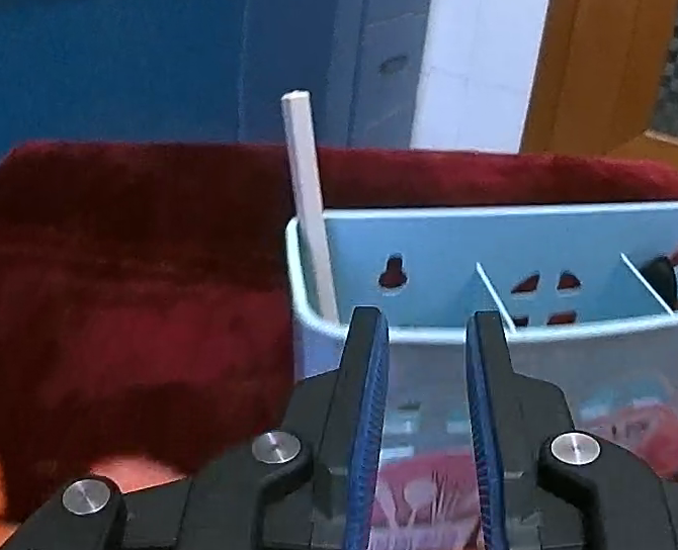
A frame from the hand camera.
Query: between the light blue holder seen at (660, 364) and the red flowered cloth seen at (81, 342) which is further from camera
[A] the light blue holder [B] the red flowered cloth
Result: [B] the red flowered cloth
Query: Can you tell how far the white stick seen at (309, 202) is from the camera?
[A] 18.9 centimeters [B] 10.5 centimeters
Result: [A] 18.9 centimeters
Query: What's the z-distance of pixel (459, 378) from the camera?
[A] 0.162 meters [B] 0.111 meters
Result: [A] 0.162 meters
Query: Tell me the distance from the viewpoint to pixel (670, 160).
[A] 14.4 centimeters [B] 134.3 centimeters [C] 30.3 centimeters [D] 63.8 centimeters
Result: [B] 134.3 centimeters
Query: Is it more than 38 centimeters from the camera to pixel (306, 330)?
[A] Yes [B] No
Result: [B] No
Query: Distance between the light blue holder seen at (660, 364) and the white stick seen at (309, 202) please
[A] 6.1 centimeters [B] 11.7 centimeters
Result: [B] 11.7 centimeters
